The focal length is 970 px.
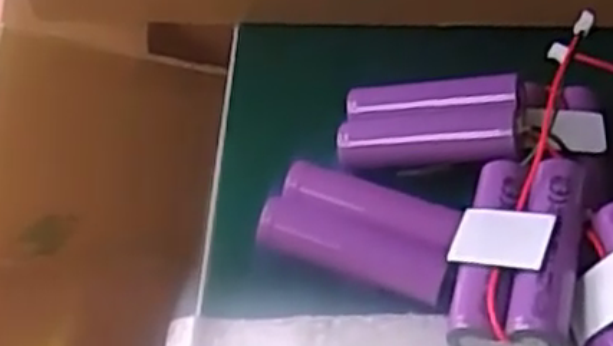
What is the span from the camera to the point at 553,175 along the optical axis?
0.309m

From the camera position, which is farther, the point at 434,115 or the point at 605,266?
the point at 434,115

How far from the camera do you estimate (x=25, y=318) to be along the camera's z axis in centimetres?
68.2

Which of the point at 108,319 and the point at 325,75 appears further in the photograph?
the point at 108,319

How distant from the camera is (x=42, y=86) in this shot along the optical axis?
583 mm

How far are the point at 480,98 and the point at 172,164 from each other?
314mm

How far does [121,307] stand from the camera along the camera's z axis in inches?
26.97

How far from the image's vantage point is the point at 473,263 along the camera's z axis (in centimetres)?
29.7

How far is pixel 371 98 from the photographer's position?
363 millimetres

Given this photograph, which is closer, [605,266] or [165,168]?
[605,266]

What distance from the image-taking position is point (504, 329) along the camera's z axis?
282mm

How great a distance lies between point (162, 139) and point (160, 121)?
0.015m

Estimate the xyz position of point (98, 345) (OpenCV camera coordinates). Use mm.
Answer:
(-146, 121, 696)

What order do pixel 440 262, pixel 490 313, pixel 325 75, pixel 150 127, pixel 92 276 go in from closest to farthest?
pixel 490 313, pixel 440 262, pixel 325 75, pixel 150 127, pixel 92 276

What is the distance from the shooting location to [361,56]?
43.4cm

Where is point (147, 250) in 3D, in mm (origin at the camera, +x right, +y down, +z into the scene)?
(-107, 52, 664)

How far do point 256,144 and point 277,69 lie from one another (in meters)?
0.047

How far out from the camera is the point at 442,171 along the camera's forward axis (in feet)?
1.144

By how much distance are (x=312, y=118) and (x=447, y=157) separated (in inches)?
5.24

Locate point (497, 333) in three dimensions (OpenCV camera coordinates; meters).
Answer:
(0.056, 0.047, 0.283)

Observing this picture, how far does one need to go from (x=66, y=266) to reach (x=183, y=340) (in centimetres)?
38.1

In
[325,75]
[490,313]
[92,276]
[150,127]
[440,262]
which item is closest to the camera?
[490,313]

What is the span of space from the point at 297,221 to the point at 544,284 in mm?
87
